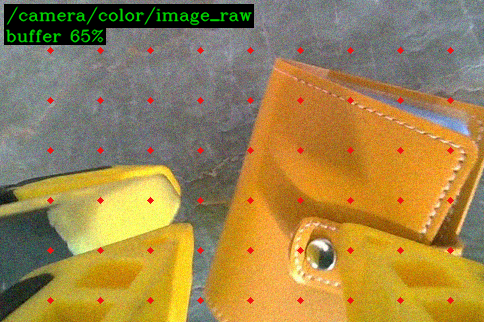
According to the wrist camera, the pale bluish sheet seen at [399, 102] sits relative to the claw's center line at 3.1 cm up.
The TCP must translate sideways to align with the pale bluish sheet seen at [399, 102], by 4.0 cm right.
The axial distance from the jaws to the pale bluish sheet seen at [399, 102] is 2.4 cm.
